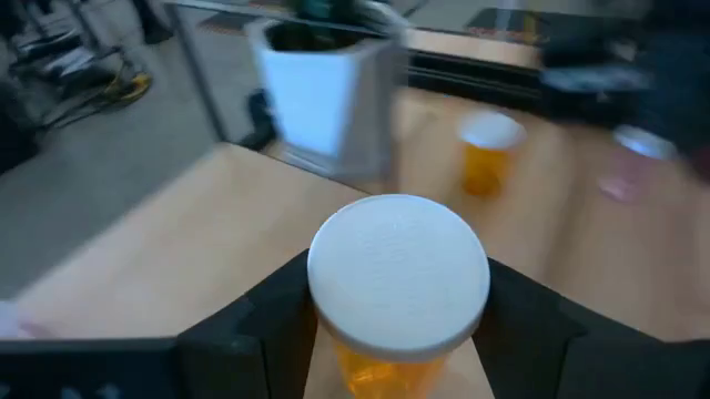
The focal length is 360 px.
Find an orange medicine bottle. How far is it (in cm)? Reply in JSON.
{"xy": [396, 272], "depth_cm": 8.8}
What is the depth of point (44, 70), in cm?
221.3
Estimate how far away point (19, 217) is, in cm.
161.9
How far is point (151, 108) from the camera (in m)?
2.276
